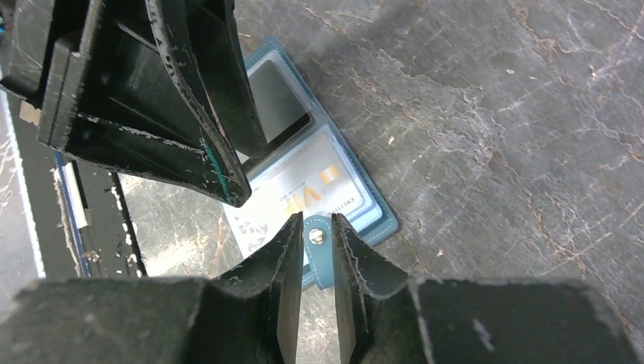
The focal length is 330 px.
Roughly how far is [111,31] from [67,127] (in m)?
0.041

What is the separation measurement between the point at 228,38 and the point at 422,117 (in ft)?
0.384

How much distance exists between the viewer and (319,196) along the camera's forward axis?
0.667 feet

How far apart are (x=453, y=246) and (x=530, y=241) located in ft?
0.126

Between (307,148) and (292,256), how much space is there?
12.4 centimetres

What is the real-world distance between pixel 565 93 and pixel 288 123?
0.158m

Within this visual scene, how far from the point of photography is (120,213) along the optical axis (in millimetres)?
289

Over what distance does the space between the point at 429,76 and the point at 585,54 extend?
0.254ft

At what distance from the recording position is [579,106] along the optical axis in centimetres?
16.8

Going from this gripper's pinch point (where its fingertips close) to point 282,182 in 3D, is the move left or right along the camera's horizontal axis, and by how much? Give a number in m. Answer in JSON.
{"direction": "left", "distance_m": 0.023}

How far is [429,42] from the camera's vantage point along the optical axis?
0.200 meters

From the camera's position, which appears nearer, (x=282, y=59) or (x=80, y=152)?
(x=80, y=152)

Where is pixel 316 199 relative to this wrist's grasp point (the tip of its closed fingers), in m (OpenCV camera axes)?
(-0.001, -0.006, 0.054)

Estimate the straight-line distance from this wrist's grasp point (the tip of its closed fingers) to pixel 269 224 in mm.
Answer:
74

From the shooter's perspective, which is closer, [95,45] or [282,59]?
[95,45]

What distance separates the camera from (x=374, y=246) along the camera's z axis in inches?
7.93

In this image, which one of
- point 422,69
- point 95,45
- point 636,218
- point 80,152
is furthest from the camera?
point 422,69

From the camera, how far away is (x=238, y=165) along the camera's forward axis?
0.154m

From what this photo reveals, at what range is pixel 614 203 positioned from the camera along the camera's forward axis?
159mm

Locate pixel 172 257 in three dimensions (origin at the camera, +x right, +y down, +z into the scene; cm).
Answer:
(-11.8, 6.0, 26.1)

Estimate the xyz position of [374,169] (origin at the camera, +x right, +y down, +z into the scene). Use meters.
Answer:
(0.034, -0.009, 0.206)

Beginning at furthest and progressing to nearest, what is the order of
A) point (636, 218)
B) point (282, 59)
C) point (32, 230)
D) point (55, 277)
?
point (32, 230), point (55, 277), point (282, 59), point (636, 218)

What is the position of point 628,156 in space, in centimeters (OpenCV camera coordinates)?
(15.0, -1.3, 15.9)

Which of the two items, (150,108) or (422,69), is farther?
(422,69)

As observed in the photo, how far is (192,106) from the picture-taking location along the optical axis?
126mm

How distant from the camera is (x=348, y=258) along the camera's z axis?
0.092 metres

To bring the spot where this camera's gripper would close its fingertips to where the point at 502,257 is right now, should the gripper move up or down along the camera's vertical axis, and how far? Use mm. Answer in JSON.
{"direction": "down", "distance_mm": 23}
